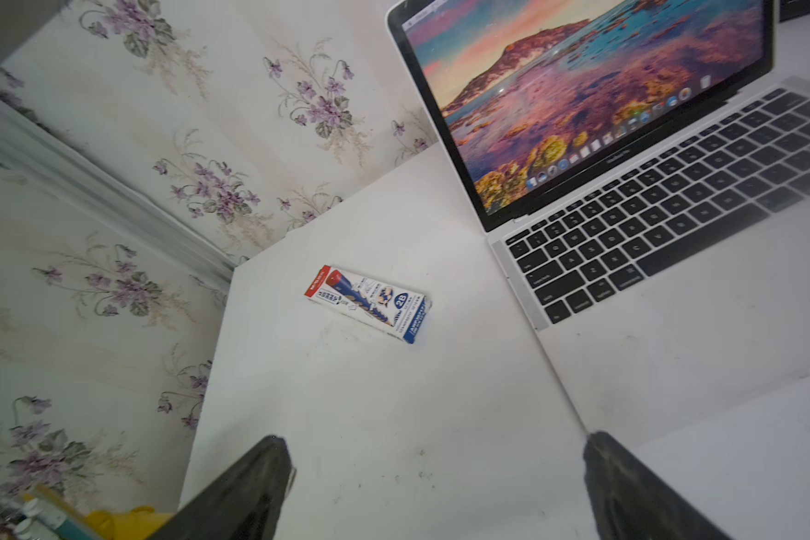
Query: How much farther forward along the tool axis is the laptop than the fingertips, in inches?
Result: Roughly 4.2 in ahead of the tips.
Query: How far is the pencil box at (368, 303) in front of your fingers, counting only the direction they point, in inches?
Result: 9.3 in from the fingertips.
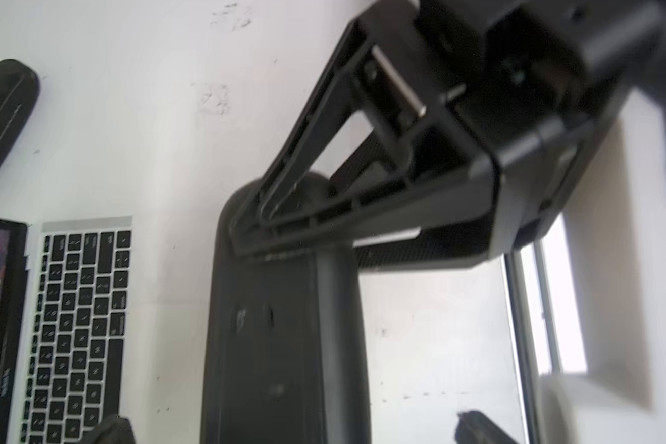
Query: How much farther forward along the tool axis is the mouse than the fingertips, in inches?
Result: Roughly 0.6 in ahead of the tips.
